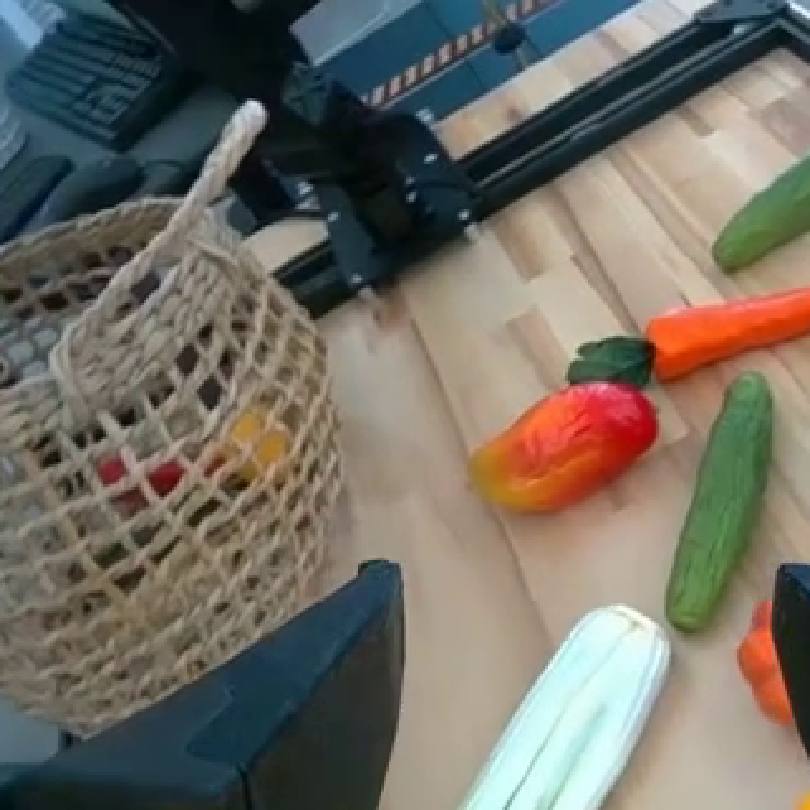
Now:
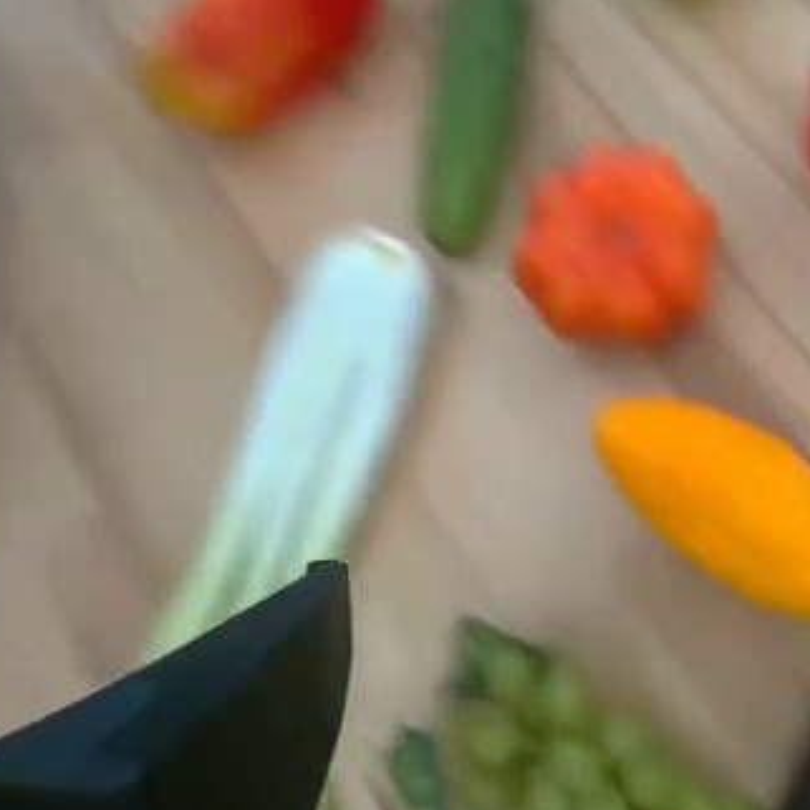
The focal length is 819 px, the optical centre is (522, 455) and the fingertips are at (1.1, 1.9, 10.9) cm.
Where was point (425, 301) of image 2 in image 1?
[659, 669]
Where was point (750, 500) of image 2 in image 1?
out of view
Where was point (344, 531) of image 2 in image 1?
out of view
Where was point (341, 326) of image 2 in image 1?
[591, 679]
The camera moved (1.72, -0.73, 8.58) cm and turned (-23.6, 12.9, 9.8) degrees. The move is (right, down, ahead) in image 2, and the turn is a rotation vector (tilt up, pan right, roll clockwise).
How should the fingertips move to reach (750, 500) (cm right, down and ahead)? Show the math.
Same point in image 1: out of view, so can't triangulate
Depth ≈ 27.7 cm
Right of the camera = (x - centre x) · depth / focal length = (750 - 522) · 27.7 / 819 = 7.7 cm
Down from the camera = (y - centre y) · depth / focal length = (500 - 455) · 27.7 / 819 = 1.5 cm
Offset = (right, down, depth) - fingertips = (7.7, 1.5, 27.7) - (1.1, 1.9, 10.9) = (6.6, -0.4, 16.8) cm
Is that point where the fingertips would close? no
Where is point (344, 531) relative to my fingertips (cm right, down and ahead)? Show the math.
Same point in image 1: out of view, so can't triangulate
Depth ≈ 34.3 cm
Right of the camera = (x - centre x) · depth / focal length = (344 - 522) · 34.3 / 819 = -7.5 cm
Down from the camera = (y - centre y) · depth / focal length = (531 - 455) · 34.3 / 819 = 3.2 cm
Offset = (right, down, depth) - fingertips = (-7.5, 3.2, 34.3) - (1.1, 1.9, 10.9) = (-8.6, 1.3, 23.4) cm
Is that point where the fingertips would close? no
